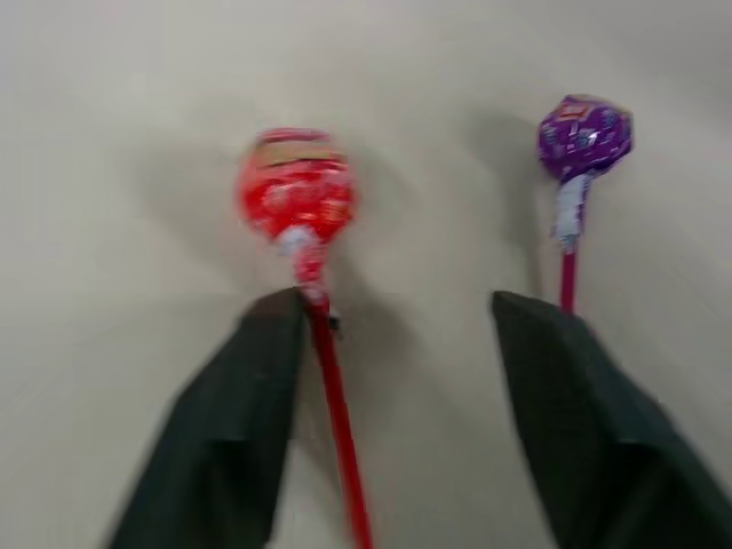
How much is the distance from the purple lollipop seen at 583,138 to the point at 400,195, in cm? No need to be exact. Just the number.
6
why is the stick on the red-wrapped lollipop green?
it isn't green, the stick on that lollipop is red.
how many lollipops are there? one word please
two
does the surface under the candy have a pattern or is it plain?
it's a plain, pale surface with no printed pattern.
